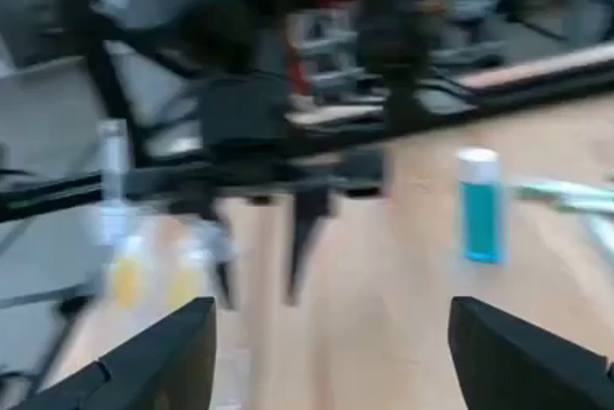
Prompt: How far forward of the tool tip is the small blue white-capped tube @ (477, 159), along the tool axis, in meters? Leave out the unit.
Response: 0.281

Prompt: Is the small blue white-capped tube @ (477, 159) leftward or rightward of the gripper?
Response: right

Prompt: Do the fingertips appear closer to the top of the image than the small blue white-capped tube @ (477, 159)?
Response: no

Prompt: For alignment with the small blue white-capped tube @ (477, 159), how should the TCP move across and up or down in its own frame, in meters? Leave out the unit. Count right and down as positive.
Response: 0.134, 0.031

